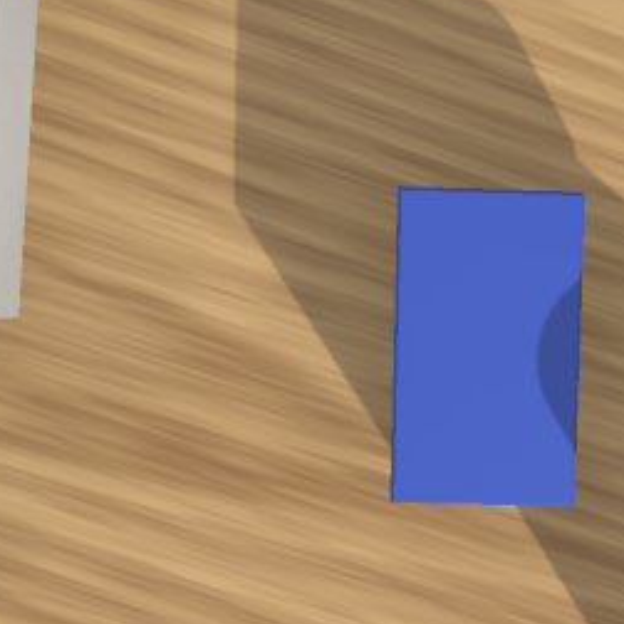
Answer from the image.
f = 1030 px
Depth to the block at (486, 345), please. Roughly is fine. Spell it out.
One hundred eighty-two millimetres
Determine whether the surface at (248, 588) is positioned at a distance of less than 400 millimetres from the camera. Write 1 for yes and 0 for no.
1
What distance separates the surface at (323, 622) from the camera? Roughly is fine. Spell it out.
Two hundred thirty-three millimetres
